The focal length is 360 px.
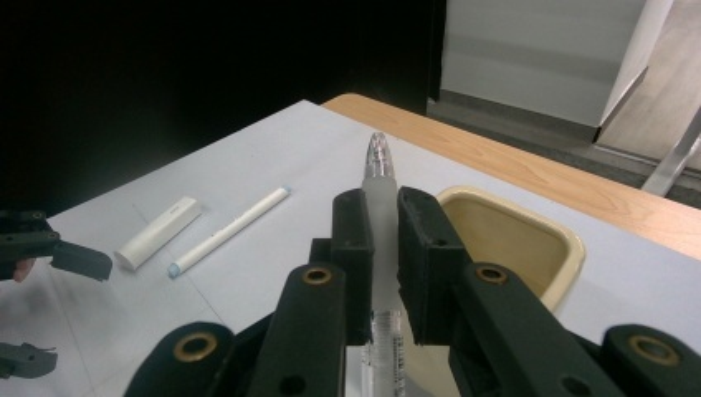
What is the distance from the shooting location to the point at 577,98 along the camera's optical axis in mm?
1476

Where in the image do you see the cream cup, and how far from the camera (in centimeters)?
(510, 240), 21.1 centimeters

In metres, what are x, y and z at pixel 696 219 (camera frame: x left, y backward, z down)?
(-0.334, -0.344, 0.021)

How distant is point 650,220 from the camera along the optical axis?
34.8cm

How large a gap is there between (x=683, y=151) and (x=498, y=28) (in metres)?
0.842

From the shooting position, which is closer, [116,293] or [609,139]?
[116,293]

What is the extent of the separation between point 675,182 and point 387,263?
165.4cm

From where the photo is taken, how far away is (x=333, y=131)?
0.501 metres

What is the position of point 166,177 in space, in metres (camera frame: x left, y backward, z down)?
(0.232, -0.453, -0.025)

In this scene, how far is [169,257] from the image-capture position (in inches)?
13.56

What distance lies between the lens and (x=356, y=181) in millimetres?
410

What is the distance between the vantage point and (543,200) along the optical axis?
356mm

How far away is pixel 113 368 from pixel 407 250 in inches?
11.18

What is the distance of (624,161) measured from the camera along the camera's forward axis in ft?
4.628

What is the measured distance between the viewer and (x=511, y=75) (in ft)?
5.276

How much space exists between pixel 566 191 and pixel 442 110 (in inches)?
60.42

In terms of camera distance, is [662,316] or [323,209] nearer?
[662,316]

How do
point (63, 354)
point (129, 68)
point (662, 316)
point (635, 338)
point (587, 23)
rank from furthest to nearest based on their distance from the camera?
point (587, 23) → point (129, 68) → point (63, 354) → point (662, 316) → point (635, 338)

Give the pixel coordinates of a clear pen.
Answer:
[381,215]
